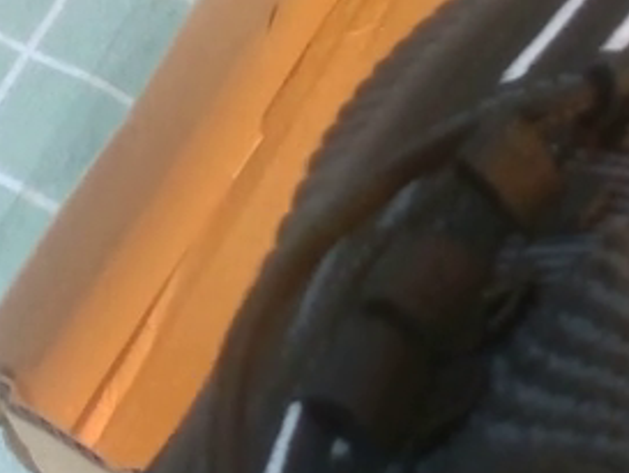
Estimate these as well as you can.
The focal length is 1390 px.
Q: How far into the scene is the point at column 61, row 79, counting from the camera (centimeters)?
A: about 43.0 centimeters
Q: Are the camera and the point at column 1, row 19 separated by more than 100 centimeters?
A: no
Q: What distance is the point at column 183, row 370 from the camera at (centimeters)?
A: about 39.1 centimeters
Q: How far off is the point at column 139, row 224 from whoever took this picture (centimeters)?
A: about 29.5 centimeters
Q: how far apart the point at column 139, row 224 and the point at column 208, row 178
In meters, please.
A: about 0.061 meters
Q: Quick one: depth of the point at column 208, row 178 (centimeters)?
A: about 35.3 centimeters
